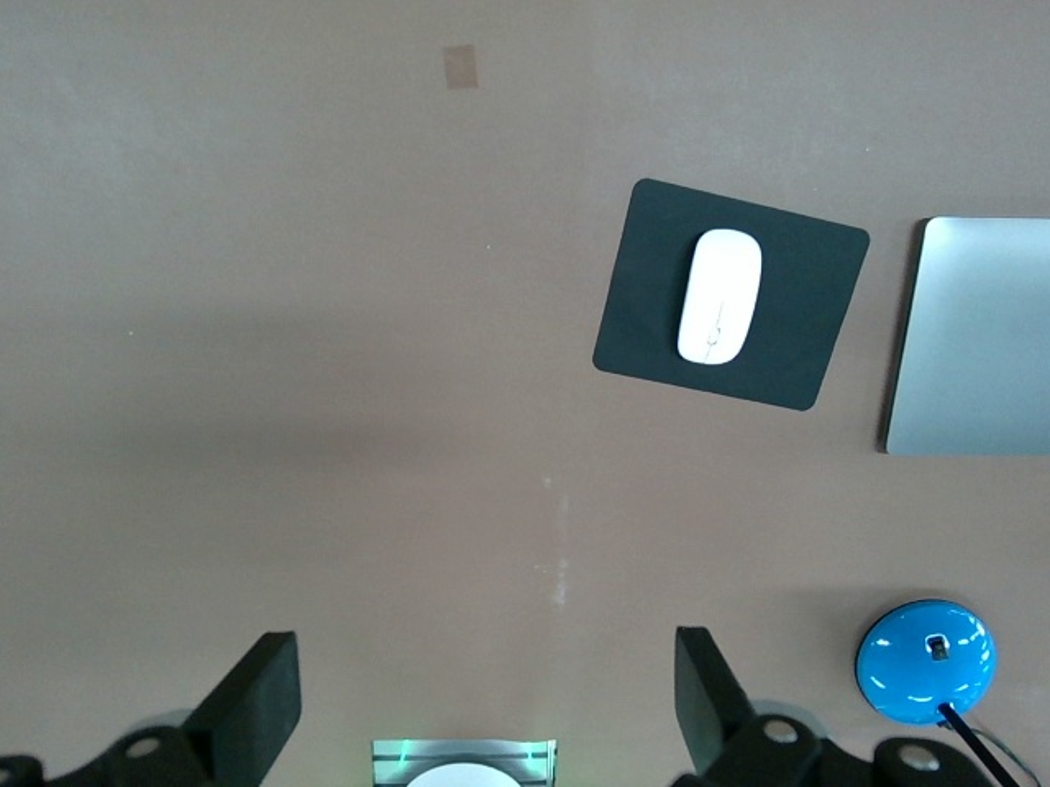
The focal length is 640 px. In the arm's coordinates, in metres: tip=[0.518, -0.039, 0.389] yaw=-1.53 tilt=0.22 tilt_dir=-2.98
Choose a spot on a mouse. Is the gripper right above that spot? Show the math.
Mouse: pixel (727, 258)
Where the gripper would land: (504, 334)
Error right in the image ≈ 0.184 m
Error up in the image ≈ 0.060 m
Image right, in the arm's axes = (cos(yaw), sin(yaw)) = (cos(-1.53), sin(-1.53)) = (0.041, -0.999)
Image up, in the arm's axes = (-sin(yaw), cos(yaw)) = (0.999, 0.041)
Move = error right × image right + error up × image up = 0.184 × (0.041, -0.999) + 0.060 × (0.999, 0.041) = (0.067, -0.181) m
Target = tip + move = (0.518, -0.039) + (0.067, -0.181) = (0.585, -0.220) m
Distance to move = √(0.067² + (-0.181)²) = 0.193 m
Lined up (within 0.02 m)? 0.193 ≥ 0.02, so no
